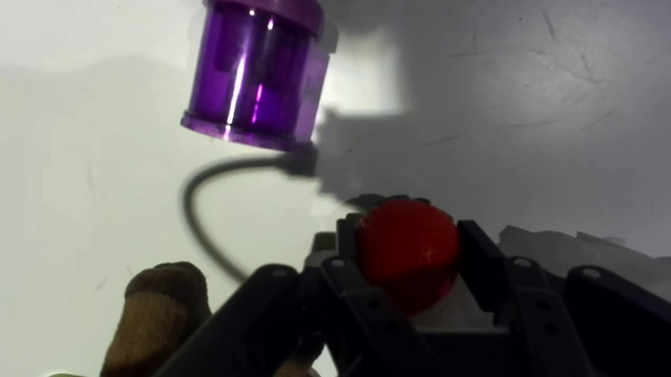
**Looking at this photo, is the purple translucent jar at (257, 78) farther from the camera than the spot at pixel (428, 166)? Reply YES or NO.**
NO

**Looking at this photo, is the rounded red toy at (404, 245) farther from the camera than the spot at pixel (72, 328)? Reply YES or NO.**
NO

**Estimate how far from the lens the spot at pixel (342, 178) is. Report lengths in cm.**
18.7

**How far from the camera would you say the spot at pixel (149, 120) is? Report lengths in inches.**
7.3

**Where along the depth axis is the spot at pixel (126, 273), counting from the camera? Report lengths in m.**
0.200

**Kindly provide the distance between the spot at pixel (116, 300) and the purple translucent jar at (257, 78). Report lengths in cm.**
14.7

